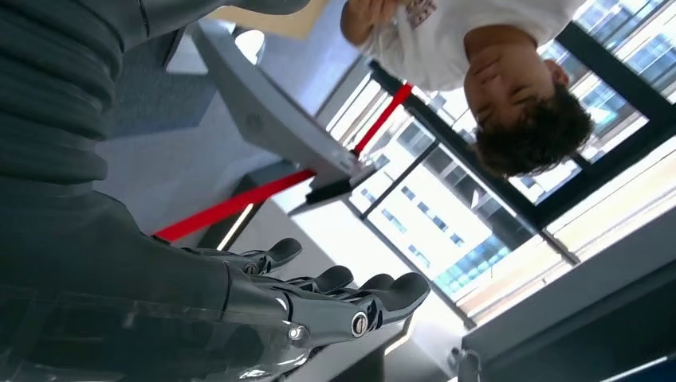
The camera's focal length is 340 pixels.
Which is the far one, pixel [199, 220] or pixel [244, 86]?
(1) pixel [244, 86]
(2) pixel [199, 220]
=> 1
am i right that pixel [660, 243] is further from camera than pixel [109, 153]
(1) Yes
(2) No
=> 1
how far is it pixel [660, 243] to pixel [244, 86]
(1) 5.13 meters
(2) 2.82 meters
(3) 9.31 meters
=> 2
